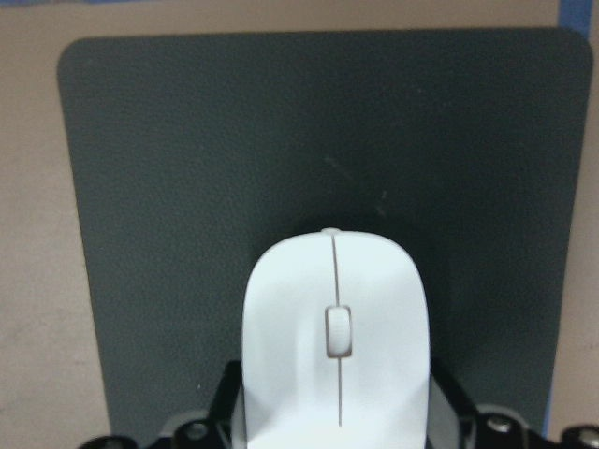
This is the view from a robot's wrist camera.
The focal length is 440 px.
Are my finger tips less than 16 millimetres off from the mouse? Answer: no
